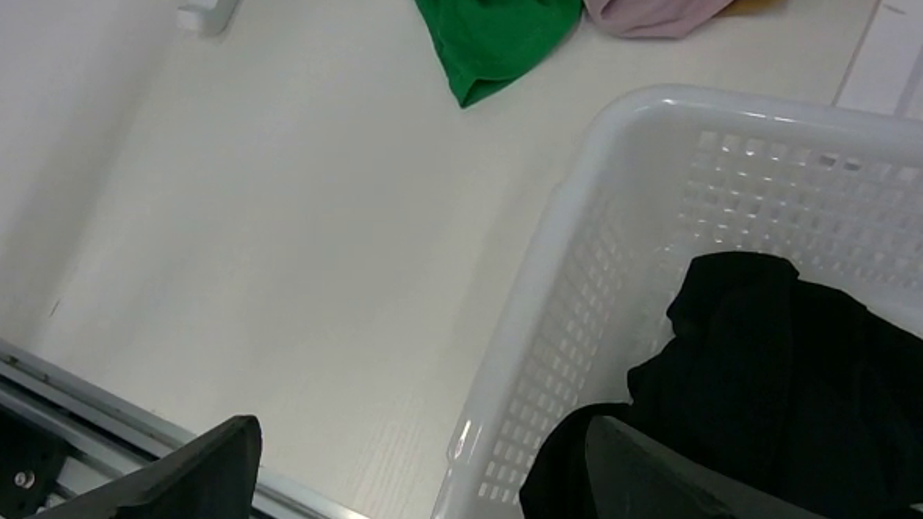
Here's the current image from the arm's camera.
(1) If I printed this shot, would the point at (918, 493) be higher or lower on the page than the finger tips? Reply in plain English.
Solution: In the shot, the point at (918, 493) appears lower than the finger tips.
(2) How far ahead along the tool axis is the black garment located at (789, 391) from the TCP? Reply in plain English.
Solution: For the fingertips to be even with the black garment located at (789, 391), the arm must advance 6.1 centimeters.
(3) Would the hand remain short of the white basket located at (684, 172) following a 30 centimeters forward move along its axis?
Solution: no
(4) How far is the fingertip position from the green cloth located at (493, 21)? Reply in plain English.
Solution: The straight-line distance between the gripper tips and the green cloth is 37.3 centimeters.
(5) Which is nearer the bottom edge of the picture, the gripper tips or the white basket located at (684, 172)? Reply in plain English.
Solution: The gripper tips are closer to the bottom edge than the white basket located at (684, 172).
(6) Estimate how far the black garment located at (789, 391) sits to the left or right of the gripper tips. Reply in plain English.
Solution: To be in line with the black garment located at (789, 391), the fingertips should slide 14.4 centimeters right.
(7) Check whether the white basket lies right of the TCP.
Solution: yes
